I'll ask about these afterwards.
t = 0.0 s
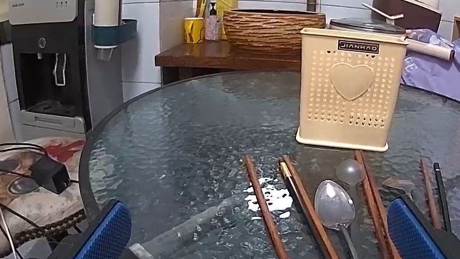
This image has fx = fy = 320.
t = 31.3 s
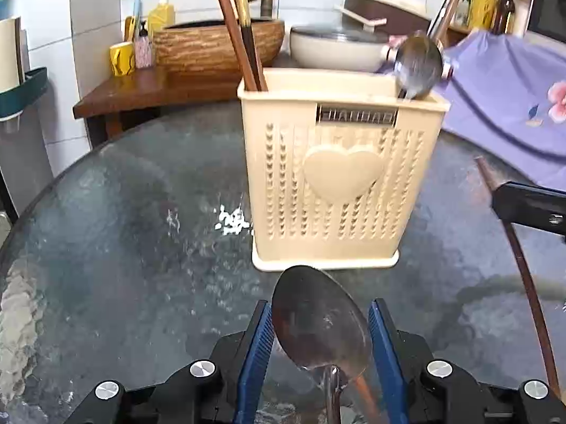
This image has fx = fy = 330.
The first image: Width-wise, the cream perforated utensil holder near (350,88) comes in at 13.2 cm.
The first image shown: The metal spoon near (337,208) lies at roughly 28.7 cm from the camera.
